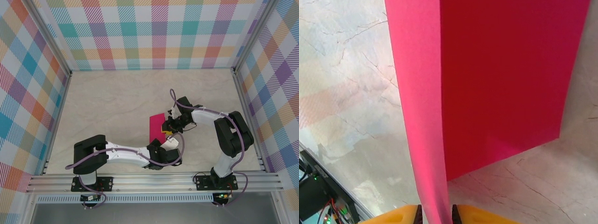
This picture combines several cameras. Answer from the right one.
**To aim straight at the sheet at (502,60), how far up or down in the gripper's own frame should the gripper travel in centimeters? Positive means down.**
-5.5

**Is the gripper to the left of the sheet at (502,60) in the image? Write 1 for yes and 0 for no.**
1

